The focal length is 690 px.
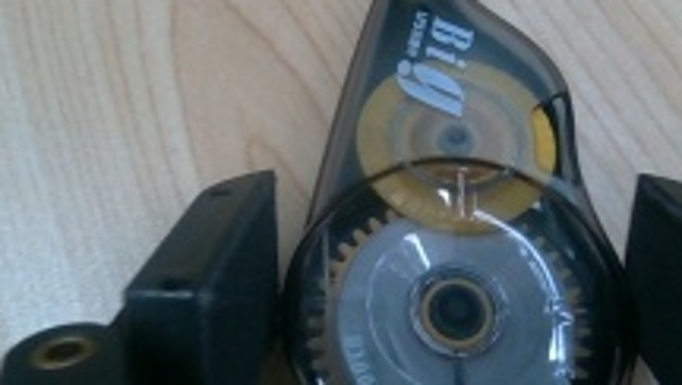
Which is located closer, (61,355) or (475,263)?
(61,355)

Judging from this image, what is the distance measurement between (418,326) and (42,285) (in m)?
0.06

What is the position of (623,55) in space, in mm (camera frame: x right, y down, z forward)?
(54, -26, 128)

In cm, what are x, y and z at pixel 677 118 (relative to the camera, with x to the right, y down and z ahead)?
(6.1, -1.4, 12.1)

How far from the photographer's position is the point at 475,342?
0.09 m

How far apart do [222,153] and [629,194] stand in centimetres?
7.1

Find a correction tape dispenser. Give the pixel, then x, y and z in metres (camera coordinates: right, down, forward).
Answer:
(449,291), at (0.015, 0.014, 0.095)

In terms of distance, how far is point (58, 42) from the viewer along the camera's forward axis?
0.13 m

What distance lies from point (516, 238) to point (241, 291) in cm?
4.3

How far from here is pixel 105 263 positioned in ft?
0.37

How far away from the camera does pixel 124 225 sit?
0.12 metres

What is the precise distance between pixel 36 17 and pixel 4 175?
0.03 metres

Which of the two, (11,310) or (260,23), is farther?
(260,23)

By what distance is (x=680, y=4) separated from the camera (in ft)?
0.43

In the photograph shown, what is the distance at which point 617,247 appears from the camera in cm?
10.7

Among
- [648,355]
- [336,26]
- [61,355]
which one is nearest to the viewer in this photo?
[61,355]

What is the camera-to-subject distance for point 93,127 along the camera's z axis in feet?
0.40

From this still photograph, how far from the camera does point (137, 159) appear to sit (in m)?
0.12
